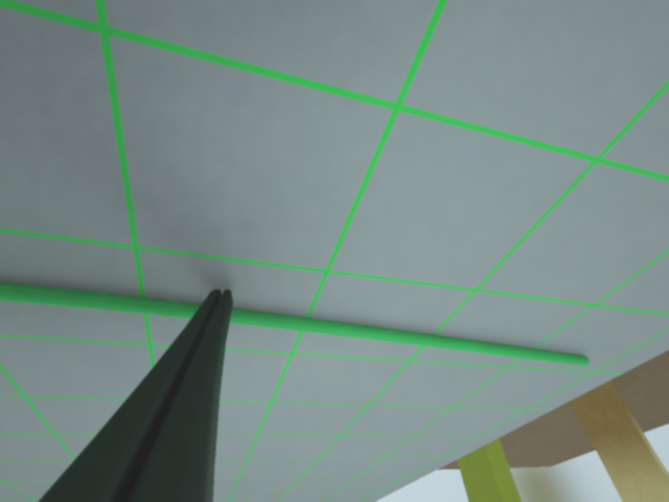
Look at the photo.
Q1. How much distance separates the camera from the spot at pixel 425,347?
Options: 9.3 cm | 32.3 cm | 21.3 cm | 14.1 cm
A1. 14.1 cm

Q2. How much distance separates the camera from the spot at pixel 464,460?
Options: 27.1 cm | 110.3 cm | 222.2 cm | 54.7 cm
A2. 222.2 cm

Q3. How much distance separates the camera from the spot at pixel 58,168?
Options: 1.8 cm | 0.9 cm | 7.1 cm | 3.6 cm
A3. 7.1 cm

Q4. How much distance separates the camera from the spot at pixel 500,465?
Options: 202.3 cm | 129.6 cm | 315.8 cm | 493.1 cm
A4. 202.3 cm

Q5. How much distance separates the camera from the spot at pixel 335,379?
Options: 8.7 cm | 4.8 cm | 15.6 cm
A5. 15.6 cm

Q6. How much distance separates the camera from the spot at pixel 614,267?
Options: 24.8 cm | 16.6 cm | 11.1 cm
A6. 11.1 cm

